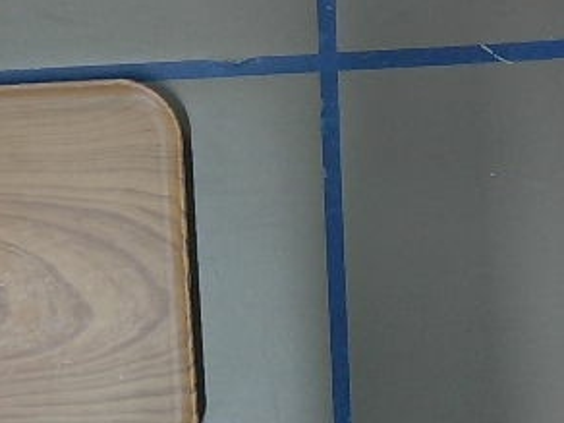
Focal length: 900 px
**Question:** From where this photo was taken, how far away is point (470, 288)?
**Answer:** 20.1 inches.

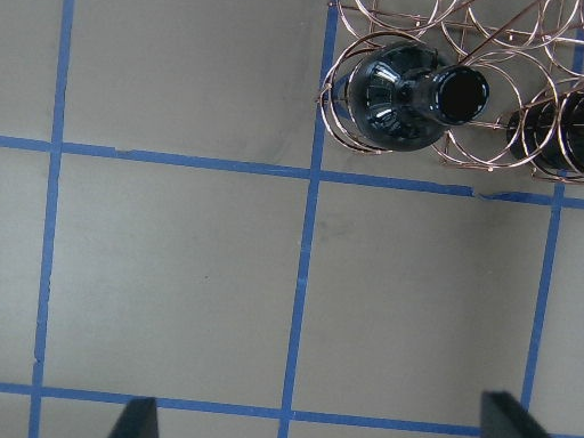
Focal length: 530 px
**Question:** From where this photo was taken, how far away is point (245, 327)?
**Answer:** 20.5 inches.

